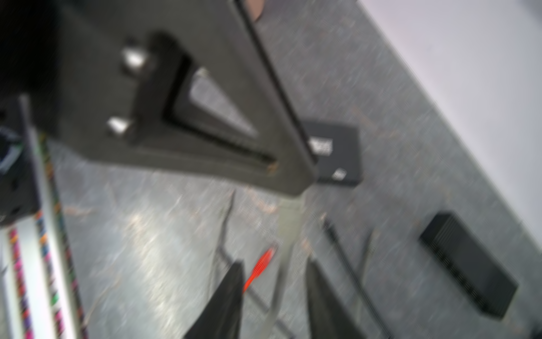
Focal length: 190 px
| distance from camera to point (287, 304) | 27.5 centimeters |
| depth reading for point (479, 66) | 37.1 centimeters |
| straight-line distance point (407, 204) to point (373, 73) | 27.6 centimeters |
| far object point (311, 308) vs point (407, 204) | Point (407, 204) |
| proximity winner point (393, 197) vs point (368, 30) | Point (393, 197) |
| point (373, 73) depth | 43.4 centimeters |
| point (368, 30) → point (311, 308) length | 58.3 centimeters |
